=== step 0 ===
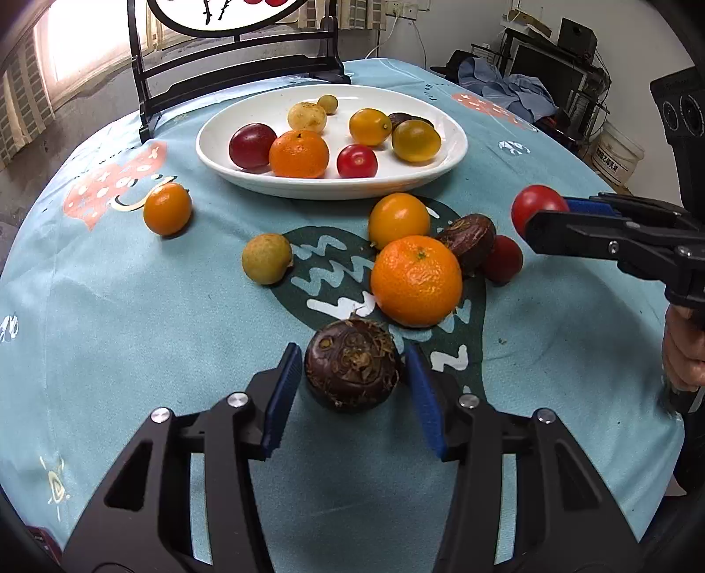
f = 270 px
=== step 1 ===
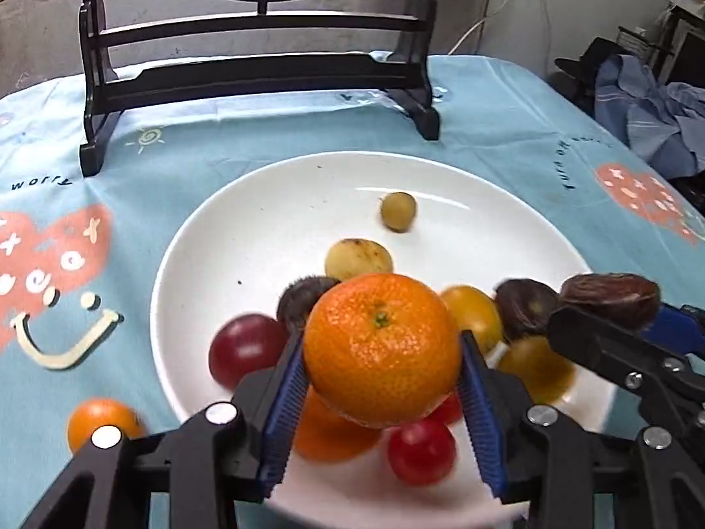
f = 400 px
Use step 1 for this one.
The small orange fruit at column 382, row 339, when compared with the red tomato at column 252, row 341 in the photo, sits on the right.
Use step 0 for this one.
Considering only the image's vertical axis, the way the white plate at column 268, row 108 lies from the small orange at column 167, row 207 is up.
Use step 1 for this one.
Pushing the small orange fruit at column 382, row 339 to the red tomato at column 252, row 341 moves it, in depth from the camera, farther
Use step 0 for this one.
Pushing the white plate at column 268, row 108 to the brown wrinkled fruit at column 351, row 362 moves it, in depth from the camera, closer
